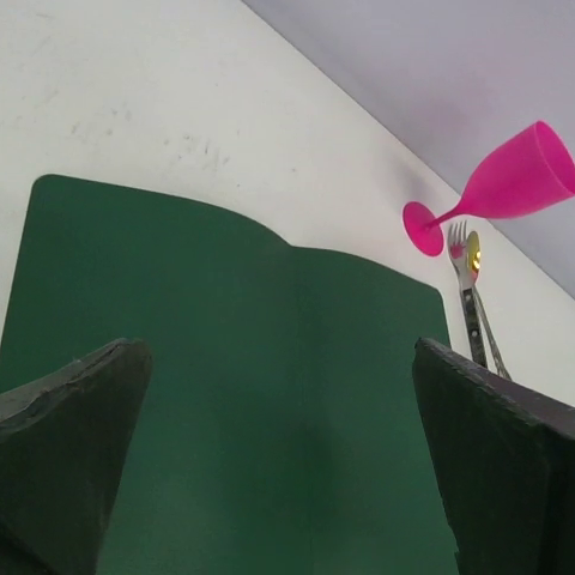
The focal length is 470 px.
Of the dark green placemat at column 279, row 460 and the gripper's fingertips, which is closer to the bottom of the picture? the dark green placemat at column 279, row 460
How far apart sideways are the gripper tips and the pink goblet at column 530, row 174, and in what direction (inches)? right by 9.3 inches
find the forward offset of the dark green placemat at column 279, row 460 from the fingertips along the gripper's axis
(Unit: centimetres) 4.5 centimetres
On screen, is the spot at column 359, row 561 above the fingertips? no
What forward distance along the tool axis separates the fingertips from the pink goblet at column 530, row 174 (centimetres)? 29.0 centimetres
